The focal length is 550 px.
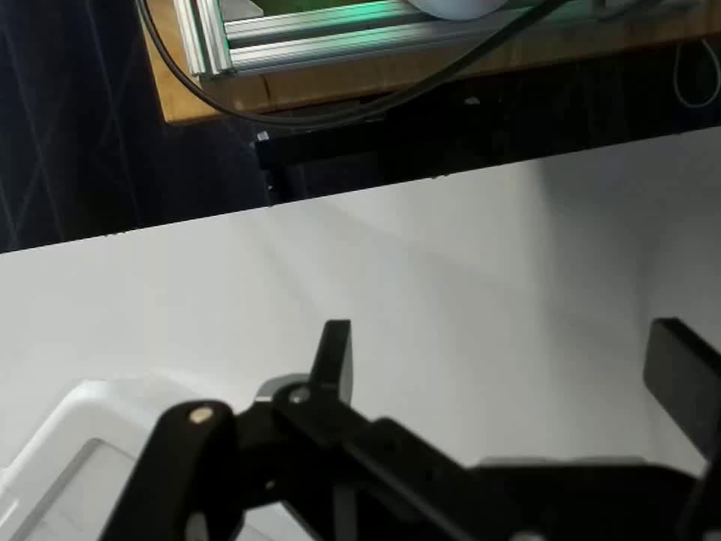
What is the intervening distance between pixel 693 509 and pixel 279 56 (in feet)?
1.704

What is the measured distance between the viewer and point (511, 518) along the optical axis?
0.072 m

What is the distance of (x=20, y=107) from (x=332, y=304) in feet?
3.548

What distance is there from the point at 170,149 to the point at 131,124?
0.095 m

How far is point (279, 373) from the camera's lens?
1.471ft

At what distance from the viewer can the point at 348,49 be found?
0.526 m

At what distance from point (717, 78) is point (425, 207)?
1190 millimetres

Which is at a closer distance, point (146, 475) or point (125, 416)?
point (146, 475)

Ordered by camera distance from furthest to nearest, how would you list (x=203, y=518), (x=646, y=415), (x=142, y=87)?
1. (x=142, y=87)
2. (x=646, y=415)
3. (x=203, y=518)

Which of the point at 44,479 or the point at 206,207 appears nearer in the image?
the point at 44,479

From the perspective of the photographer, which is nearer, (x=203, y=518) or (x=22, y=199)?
(x=203, y=518)

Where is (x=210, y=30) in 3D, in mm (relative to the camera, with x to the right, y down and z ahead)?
(-130, -211, 495)

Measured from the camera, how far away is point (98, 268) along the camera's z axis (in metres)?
0.443

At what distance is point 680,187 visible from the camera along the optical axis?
0.450 meters

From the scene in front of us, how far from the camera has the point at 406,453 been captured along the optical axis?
0.090 metres

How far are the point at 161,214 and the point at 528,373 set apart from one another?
0.994 m

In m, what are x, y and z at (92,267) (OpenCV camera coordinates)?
(-0.207, -0.003, 0.443)

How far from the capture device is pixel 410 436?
0.310 feet

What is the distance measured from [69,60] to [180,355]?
1.022 metres

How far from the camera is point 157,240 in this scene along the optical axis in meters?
0.443

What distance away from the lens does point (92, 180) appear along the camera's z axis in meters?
1.223

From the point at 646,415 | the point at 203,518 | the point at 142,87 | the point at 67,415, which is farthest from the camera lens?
the point at 142,87

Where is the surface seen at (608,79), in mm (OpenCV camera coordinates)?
(572, -441, 1234)
